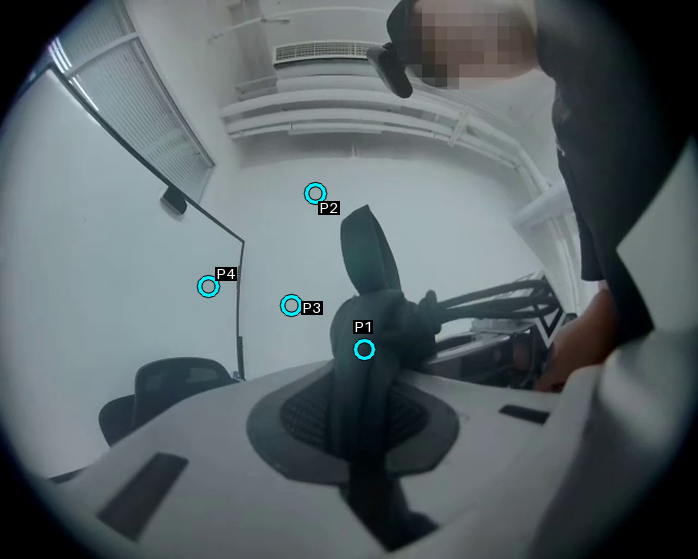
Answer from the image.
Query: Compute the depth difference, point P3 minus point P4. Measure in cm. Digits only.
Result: 38.5
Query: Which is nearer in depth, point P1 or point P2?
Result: point P1
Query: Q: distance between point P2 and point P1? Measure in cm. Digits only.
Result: 140.9
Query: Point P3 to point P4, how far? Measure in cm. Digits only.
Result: 50.6
